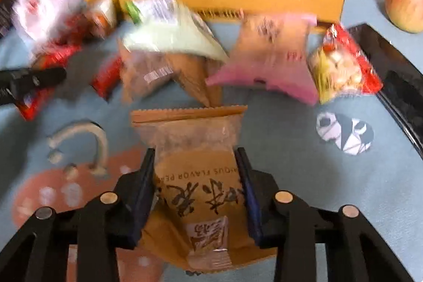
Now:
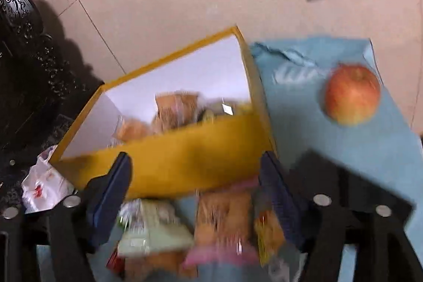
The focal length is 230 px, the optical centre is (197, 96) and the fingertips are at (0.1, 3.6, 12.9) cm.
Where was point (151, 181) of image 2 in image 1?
out of view
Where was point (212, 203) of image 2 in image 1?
[263, 19]
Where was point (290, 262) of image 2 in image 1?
[342, 121]
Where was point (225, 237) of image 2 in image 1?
[279, 53]
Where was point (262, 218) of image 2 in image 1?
[324, 49]
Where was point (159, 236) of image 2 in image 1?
[191, 34]
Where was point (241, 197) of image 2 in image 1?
[299, 25]
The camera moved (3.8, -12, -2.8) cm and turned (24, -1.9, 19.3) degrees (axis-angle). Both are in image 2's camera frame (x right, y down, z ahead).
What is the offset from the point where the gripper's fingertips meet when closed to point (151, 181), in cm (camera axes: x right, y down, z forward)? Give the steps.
In image 1: out of view, so can't triangulate
Depth ≈ 27.0 cm
Right of the camera ≈ -5.8 cm
Down from the camera ≈ 10.7 cm
From the fingertips = (right, down, depth) - fingertips = (-5.8, 10.7, 27.0) - (0.1, 3.6, 12.9) = (-5.9, 7.1, 14.1) cm
Would the fingertips close on that exact spot? no
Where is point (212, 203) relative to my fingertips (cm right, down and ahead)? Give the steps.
In image 1: (263, 19)
Lens distortion: too large to triangulate
Depth ≈ 23.1 cm
Right of the camera ≈ 1.6 cm
Down from the camera ≈ 11.7 cm
From the fingertips = (right, down, depth) - fingertips = (1.6, 11.7, 23.1) - (0.1, 3.6, 12.9) = (1.5, 8.1, 10.2) cm
Would the fingertips close on that exact spot? no
